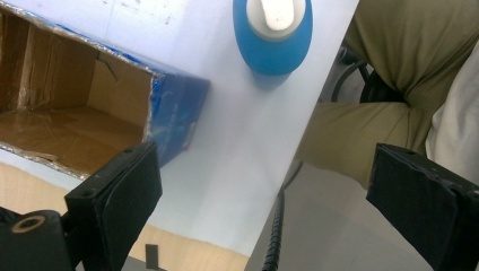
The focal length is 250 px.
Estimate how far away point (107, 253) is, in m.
0.07
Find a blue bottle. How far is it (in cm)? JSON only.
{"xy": [273, 47], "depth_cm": 14.6}
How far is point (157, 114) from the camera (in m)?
0.18
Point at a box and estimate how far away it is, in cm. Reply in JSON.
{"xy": [92, 101], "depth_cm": 34.2}
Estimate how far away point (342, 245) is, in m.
1.02
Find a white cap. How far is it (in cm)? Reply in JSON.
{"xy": [275, 15], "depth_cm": 12.7}
